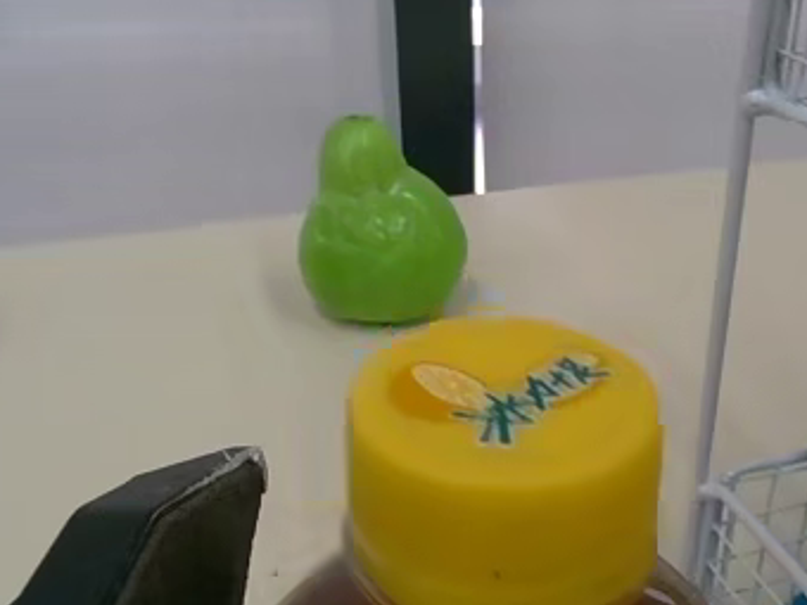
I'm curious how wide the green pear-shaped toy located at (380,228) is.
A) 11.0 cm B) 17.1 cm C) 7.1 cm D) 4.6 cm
C
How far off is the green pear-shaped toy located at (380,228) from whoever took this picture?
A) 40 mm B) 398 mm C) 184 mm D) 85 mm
B
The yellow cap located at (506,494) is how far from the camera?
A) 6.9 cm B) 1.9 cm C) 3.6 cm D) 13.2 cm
A
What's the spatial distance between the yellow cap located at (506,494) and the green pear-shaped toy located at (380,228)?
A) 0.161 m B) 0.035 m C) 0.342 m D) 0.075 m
C
